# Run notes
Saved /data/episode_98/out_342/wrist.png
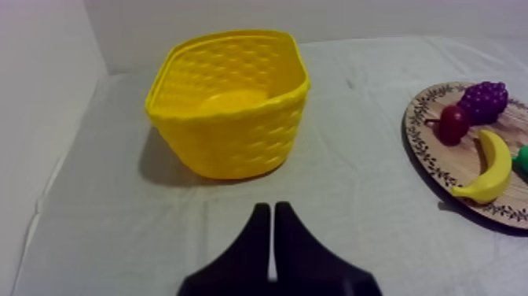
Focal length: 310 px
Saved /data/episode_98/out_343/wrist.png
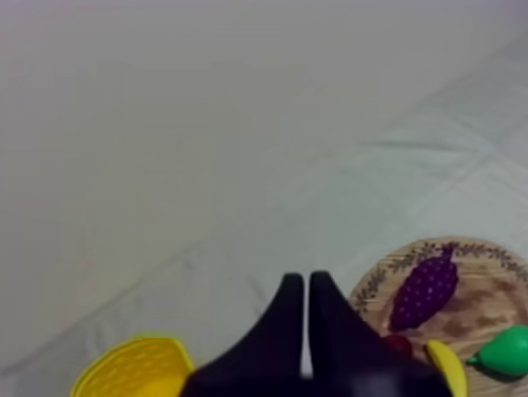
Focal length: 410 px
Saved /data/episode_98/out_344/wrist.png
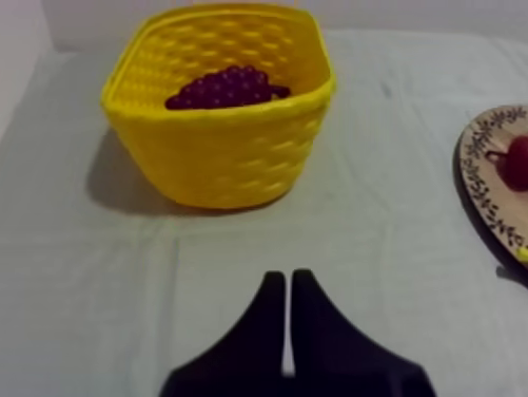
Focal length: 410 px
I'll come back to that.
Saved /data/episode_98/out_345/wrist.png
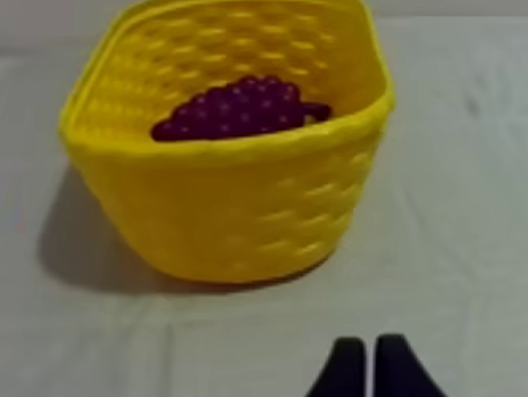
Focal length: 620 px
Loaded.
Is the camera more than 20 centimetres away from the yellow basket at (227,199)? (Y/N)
Y
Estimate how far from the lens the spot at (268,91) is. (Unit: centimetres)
Its depth is about 46.5 centimetres.
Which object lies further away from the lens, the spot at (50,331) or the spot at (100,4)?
The spot at (100,4) is deeper.
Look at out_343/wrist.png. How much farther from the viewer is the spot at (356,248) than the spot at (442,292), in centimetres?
The gap is 13.8 centimetres.
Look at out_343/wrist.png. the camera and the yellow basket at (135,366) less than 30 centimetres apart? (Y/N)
N
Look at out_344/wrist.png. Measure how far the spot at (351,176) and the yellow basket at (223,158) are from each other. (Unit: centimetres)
Just about 14.8 centimetres.
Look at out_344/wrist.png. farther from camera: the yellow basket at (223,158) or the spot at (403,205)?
The spot at (403,205) is farther.
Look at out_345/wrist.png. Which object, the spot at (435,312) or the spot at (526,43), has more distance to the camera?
The more distant is the spot at (526,43).
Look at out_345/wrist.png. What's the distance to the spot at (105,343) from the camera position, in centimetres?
The spot at (105,343) sits about 35.8 centimetres away.
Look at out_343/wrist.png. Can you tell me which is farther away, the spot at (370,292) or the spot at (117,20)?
The spot at (370,292) is farther.
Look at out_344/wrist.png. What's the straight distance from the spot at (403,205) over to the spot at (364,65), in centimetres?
They're about 27.4 centimetres apart.
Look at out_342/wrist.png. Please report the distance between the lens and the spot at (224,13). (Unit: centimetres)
That's 62.0 centimetres.
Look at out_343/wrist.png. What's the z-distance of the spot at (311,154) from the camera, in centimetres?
Around 74.8 centimetres.
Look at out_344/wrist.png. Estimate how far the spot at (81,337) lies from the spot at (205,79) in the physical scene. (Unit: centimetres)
Around 29.1 centimetres, point to point.
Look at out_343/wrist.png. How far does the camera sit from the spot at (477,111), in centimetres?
76.1 centimetres or so.
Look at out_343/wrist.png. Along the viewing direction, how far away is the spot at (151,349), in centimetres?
It's roughly 51.9 centimetres from the lens.
